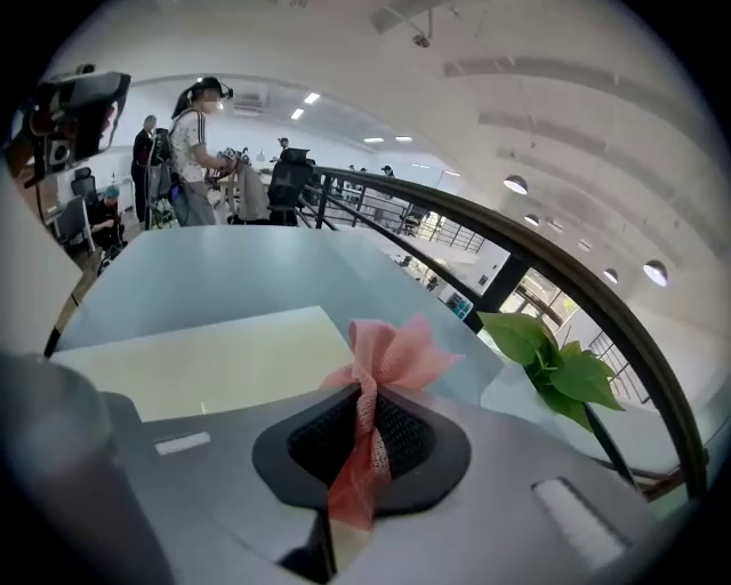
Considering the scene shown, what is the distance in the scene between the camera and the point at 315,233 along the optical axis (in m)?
0.584

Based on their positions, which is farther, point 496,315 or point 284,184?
point 284,184

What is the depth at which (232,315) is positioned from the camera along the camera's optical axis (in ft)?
0.727

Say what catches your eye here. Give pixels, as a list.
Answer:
- cloth (390, 357)

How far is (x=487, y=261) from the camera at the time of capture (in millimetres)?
5959

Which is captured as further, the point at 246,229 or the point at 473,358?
the point at 246,229

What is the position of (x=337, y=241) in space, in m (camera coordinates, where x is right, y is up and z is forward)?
(-0.088, 0.186, 0.576)

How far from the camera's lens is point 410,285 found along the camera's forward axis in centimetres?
47.3

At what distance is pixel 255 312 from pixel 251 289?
0.201ft

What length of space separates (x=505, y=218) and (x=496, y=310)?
0.804 ft

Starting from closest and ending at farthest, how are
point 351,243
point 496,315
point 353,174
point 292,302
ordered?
point 496,315 → point 292,302 → point 351,243 → point 353,174

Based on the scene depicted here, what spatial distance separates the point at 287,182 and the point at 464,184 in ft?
15.762

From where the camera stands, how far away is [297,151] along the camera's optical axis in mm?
1265

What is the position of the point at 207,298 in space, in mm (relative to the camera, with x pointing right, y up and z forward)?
(-254, -5, 225)

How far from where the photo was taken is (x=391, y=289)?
0.421 m

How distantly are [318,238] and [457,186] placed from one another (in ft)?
17.188

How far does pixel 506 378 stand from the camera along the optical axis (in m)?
0.177

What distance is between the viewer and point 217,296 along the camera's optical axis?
23.7cm
